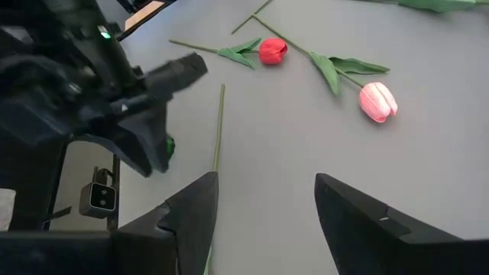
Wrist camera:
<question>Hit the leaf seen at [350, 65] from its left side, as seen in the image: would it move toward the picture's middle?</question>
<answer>No</answer>
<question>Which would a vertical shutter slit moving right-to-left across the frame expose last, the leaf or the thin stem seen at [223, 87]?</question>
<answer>The thin stem</answer>
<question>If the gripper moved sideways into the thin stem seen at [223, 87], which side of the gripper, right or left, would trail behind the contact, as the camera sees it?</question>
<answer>Right</answer>
